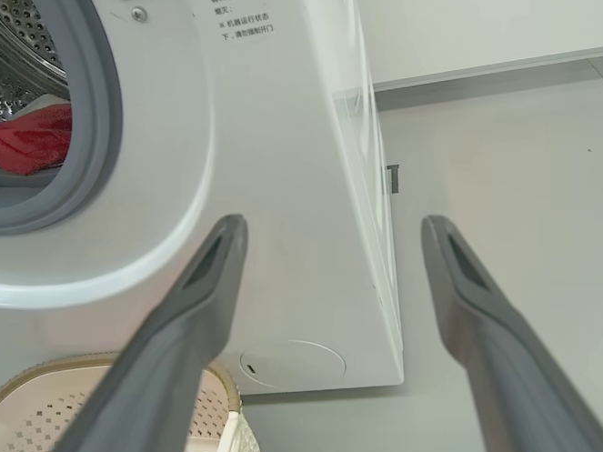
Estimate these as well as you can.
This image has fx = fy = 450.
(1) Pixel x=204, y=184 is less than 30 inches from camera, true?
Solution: yes
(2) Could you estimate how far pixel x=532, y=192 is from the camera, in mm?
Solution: About 626 millimetres.
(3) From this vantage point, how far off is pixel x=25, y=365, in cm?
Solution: 47.2 centimetres or so.
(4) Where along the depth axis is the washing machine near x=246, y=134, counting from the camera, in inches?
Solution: It's about 10.1 inches away.
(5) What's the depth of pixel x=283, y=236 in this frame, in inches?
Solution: The depth is 12.4 inches.
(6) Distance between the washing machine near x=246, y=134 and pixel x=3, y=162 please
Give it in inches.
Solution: It comes to 10.1 inches.
